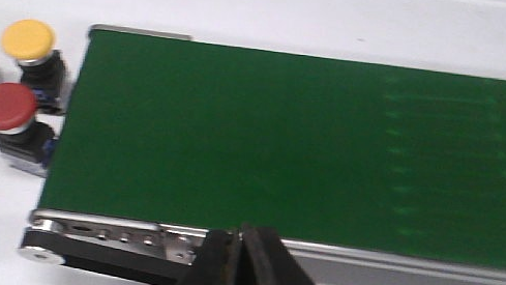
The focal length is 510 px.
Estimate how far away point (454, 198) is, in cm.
33.1
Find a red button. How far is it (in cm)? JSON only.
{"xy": [7, 104], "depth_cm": 33.9}
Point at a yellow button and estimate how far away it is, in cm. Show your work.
Location: (28, 39)
Opposite edges: (2, 39), (54, 39)
Span in pixels = 54 - 2 = 52 px
Real span ≈ 3.6 cm
Distance = focal length * real span / span in pixels = 510 * 3.6 / 52 = 35.3 cm
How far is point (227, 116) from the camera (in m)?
0.35
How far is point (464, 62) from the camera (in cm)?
48.2
